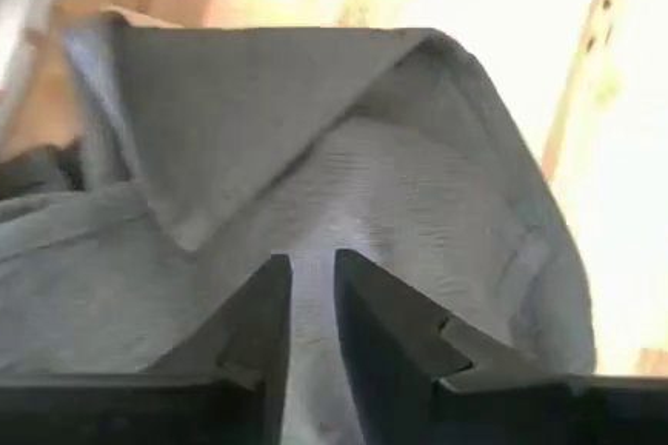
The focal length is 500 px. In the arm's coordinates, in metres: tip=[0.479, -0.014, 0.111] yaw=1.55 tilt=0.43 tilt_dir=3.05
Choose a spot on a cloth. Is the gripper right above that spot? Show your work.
Cloth: pixel (303, 142)
Going straight down, the gripper lands at: (290, 249)
Error right in the image ≈ 0.003 m
Error up in the image ≈ 0.043 m
Image right, in the arm's axes = (cos(yaw), sin(yaw)) = (cos(1.55), sin(1.55)) = (0.021, 1.000)
Image up, in the arm's axes = (-sin(yaw), cos(yaw)) = (-1.000, 0.021)
Move = error right × image right + error up × image up = 0.003 × (0.021, 1.000) + 0.043 × (-1.000, 0.021) = (-0.043, 0.004) m
Goal = tip + move = (0.479, -0.014) + (-0.043, 0.004) = (0.436, -0.010) m
Length of the move = √((-0.043)² + 0.004²) = 0.043 m
Lined up (within 0.02 m)? 0.043 ≥ 0.02, so no
